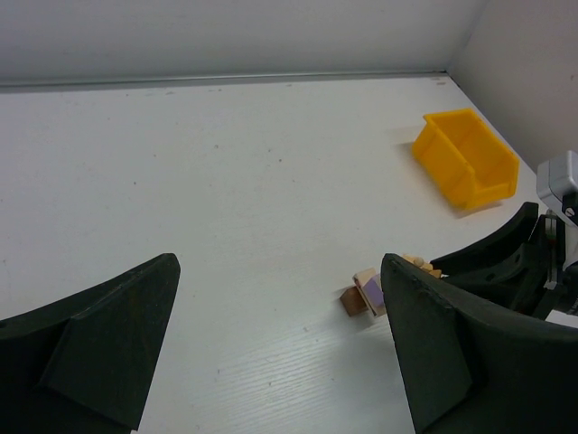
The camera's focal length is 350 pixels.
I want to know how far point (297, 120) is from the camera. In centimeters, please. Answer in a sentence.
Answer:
Relative to the camera, point (297, 120) sits at a depth of 65.4 centimeters.
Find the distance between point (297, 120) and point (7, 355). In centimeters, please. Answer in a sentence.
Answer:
A string stretched from point (297, 120) to point (7, 355) would measure 63.3 centimeters.
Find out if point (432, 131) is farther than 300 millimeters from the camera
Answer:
Yes.
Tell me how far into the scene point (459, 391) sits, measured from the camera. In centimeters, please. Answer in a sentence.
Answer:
Point (459, 391) lies at roughly 8.0 centimeters from the camera.
